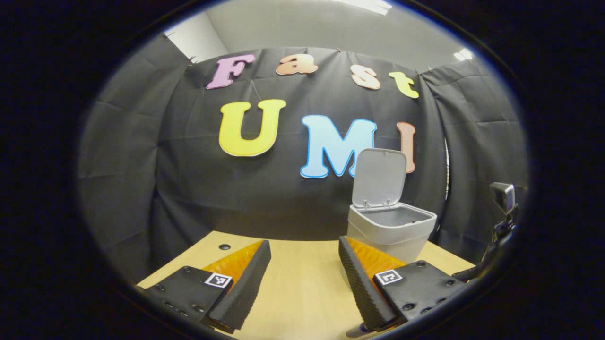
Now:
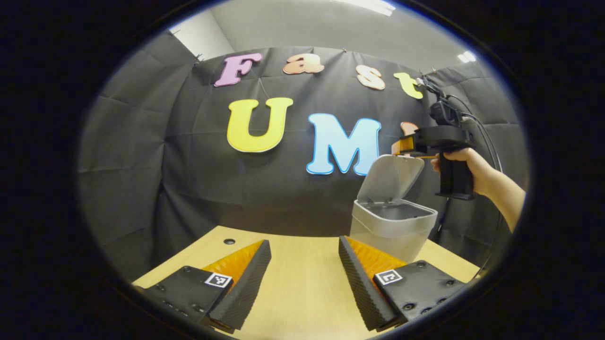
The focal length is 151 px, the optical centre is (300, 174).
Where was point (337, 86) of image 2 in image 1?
[331, 87]
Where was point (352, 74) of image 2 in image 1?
[347, 74]
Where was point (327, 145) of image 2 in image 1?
[321, 147]
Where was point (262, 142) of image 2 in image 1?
[255, 146]
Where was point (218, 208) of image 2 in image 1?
[212, 213]
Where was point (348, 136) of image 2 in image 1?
[342, 138]
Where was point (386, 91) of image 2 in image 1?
[381, 91]
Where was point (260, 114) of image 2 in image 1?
[252, 117]
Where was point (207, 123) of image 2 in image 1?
[199, 127]
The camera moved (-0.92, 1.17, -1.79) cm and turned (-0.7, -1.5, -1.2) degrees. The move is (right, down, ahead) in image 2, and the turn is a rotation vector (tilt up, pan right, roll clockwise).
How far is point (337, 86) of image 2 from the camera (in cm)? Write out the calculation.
Match in image 1: (331, 87)
Lens distortion: too large to triangulate
Depth by eye ≈ 72.1 cm
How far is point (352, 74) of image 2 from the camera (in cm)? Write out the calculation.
Match in image 1: (347, 74)
Lens distortion: too large to triangulate
Depth by eye ≈ 71.8 cm
